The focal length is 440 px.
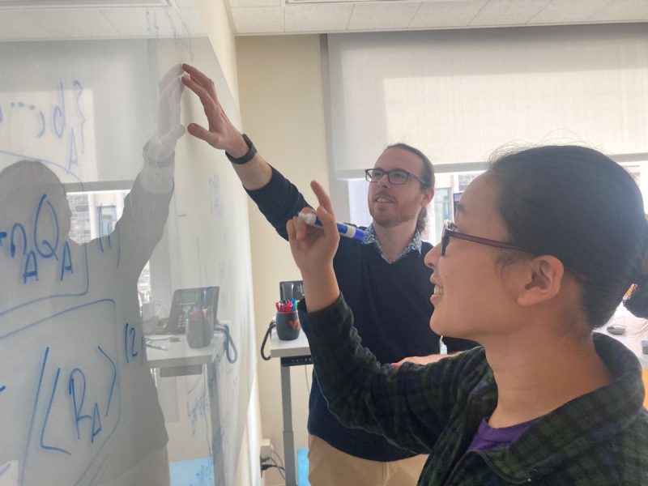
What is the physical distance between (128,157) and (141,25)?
22 cm

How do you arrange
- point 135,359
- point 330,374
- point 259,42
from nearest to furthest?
point 135,359 < point 330,374 < point 259,42

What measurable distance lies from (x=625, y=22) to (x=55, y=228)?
344 centimetres

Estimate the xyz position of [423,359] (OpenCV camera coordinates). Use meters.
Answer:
(0.27, 0.31, 1.19)

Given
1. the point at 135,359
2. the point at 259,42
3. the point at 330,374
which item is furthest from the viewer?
the point at 259,42

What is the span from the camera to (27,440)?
1.09ft

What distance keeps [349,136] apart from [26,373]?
252cm

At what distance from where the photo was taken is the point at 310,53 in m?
2.70

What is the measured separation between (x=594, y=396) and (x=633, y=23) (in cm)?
317

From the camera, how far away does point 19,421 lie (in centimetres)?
32

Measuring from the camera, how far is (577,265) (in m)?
0.61

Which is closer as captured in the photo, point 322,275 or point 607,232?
point 607,232

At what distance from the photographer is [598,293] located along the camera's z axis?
0.62 meters

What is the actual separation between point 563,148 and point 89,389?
667mm

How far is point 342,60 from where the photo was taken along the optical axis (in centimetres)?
269

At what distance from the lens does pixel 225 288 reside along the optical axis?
51.3 inches

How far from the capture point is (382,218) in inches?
56.3

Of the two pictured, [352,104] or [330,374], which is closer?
[330,374]

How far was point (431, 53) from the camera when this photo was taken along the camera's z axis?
2736 mm

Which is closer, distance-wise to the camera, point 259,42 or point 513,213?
point 513,213

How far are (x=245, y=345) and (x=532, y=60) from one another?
2.47 m

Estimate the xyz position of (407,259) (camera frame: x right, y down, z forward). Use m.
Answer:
(0.27, 0.05, 1.41)

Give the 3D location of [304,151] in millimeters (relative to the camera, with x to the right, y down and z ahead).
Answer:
(-123, -565, 2730)
